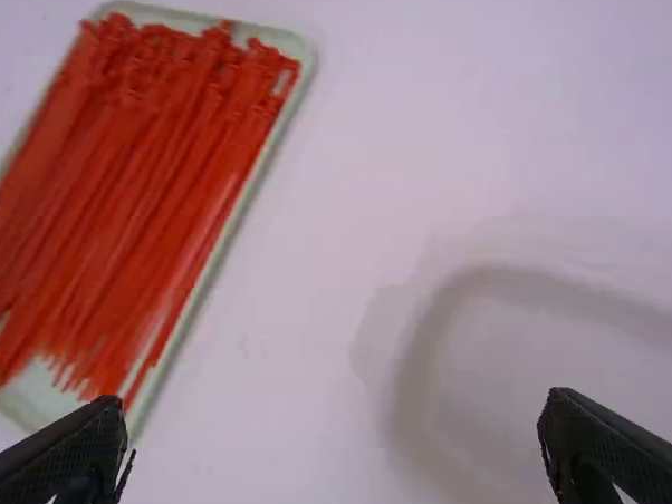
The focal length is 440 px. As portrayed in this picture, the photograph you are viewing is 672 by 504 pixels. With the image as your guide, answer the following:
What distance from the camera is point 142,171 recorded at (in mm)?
364

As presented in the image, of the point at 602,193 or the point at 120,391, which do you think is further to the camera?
the point at 120,391

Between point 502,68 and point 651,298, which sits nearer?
point 651,298

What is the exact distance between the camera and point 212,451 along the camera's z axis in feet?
0.960

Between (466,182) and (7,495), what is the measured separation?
11.36 inches

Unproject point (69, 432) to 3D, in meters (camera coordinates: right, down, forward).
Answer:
(-0.047, 0.032, 0.075)

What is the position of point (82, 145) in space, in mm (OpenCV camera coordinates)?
(-227, -95, 388)

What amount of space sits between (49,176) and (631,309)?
0.456 m

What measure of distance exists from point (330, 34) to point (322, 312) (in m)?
0.236

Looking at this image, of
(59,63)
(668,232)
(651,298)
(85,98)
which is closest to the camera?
(651,298)

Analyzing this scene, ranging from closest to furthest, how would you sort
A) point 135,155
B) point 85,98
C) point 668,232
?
point 668,232 < point 135,155 < point 85,98

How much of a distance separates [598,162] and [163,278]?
0.317 m

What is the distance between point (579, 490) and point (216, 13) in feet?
1.485

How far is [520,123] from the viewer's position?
0.998 ft

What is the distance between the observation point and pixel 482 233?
289mm

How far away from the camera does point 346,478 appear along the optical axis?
0.873 feet

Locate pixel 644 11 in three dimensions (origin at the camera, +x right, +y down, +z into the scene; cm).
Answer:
(21.4, -16.7, 30.5)

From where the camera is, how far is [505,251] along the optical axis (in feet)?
0.923

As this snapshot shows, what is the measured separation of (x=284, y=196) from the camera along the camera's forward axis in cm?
33.5

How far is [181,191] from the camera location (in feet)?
1.148

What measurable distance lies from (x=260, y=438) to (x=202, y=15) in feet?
1.199

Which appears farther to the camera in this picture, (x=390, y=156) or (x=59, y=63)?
(x=59, y=63)

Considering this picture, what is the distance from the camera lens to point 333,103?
34.8cm
